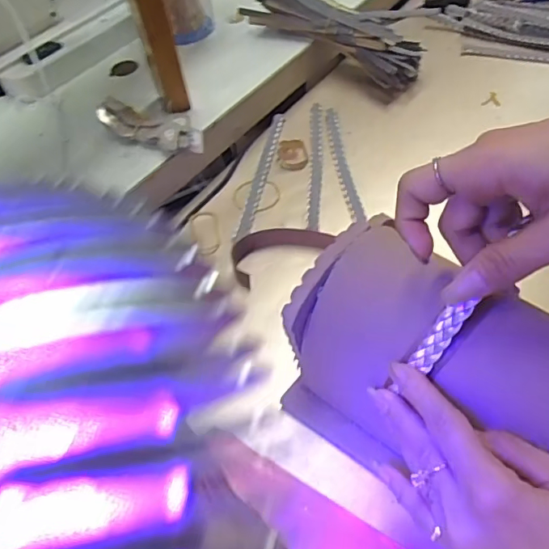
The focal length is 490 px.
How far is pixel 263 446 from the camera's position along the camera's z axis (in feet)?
1.143

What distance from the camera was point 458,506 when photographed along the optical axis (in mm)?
212

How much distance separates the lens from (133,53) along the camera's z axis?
0.611 metres

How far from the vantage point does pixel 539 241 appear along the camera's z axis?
0.682ft

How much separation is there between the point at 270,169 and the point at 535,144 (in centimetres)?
33.0

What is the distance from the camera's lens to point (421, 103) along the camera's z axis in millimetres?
539

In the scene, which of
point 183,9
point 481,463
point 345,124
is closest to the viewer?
point 481,463

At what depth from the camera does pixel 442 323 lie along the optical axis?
25.0 cm

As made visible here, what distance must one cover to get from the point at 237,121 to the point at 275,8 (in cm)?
15.1

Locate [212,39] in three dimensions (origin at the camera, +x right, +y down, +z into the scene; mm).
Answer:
(-76, -294, 621)

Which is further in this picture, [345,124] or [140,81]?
[140,81]

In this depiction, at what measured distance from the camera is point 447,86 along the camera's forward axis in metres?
0.548

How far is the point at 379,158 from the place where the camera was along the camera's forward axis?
495 millimetres

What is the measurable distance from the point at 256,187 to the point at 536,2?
464 mm

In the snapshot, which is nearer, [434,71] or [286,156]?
[286,156]

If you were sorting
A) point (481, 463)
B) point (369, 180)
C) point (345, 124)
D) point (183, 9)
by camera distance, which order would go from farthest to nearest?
point (183, 9) → point (345, 124) → point (369, 180) → point (481, 463)

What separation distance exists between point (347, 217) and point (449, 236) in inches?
8.13

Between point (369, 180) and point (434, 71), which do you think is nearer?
point (369, 180)

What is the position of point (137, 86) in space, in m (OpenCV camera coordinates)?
(-0.158, -0.219, 0.586)

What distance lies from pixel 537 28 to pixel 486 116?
6.68 inches

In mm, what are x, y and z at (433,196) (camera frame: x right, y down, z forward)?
(78, -38, 234)

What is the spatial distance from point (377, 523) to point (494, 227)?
19.6 centimetres

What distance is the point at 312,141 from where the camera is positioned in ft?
1.715
